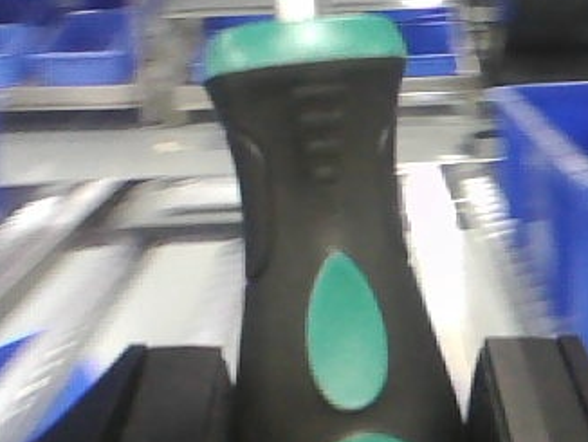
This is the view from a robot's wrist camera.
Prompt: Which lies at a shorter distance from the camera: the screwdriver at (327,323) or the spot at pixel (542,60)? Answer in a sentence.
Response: Depth-wise, of the screwdriver at (327,323) and the spot at pixel (542,60), the nearer is the screwdriver at (327,323).

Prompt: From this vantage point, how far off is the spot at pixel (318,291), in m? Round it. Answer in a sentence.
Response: The depth of the spot at pixel (318,291) is 0.11 m.

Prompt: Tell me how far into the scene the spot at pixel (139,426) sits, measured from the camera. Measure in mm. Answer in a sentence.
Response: Along the camera's viewing axis, the spot at pixel (139,426) is 98 mm out.

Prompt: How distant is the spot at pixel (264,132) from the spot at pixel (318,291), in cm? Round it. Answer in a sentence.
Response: Going straight from the spot at pixel (318,291) to the spot at pixel (264,132) covers 2 cm.

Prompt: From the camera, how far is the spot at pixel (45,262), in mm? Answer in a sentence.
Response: Along the camera's viewing axis, the spot at pixel (45,262) is 1034 mm out.

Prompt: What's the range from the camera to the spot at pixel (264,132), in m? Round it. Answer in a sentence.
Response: The spot at pixel (264,132) has a depth from the camera of 0.11 m.

